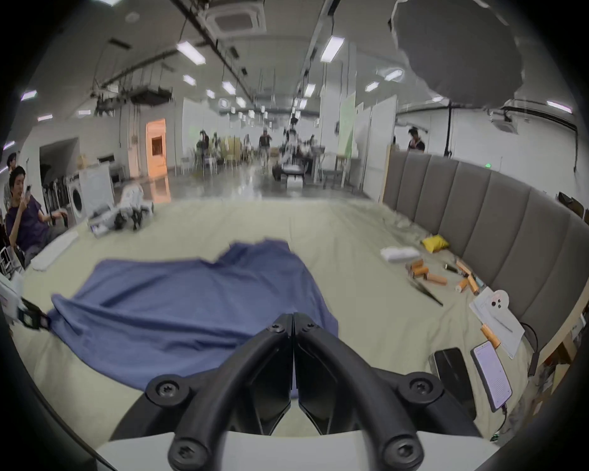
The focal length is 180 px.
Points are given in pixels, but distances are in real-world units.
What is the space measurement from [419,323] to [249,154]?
7116 mm

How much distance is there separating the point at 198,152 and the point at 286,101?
3.869 metres

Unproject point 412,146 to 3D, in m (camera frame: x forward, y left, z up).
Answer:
(2.987, -2.519, 1.915)

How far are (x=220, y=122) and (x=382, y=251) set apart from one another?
24.213 ft

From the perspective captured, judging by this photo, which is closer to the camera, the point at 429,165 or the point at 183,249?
the point at 183,249

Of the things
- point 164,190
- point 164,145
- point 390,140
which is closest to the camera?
point 390,140

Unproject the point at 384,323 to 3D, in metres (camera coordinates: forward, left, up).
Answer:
(0.282, -0.168, -0.165)

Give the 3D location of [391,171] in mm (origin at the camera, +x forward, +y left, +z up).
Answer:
(874, -549, 361)

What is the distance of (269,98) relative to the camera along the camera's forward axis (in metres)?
5.632

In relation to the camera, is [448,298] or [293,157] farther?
[293,157]

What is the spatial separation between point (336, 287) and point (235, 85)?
25.957ft

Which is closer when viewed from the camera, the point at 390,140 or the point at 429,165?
the point at 429,165

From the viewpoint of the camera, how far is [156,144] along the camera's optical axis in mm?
4891

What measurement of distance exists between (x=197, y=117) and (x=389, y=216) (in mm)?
7442

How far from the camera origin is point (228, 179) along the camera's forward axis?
4.037m

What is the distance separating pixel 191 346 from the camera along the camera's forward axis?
0.722 ft

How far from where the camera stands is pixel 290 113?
19.351 feet

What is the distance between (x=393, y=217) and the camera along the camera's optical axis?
781mm

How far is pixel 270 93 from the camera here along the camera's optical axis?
18.158ft

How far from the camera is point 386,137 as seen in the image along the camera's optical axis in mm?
2156

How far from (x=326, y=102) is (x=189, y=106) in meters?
5.036

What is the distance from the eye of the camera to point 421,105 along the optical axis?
15.629 feet

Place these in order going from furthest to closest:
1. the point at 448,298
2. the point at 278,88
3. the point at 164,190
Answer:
1. the point at 278,88
2. the point at 164,190
3. the point at 448,298
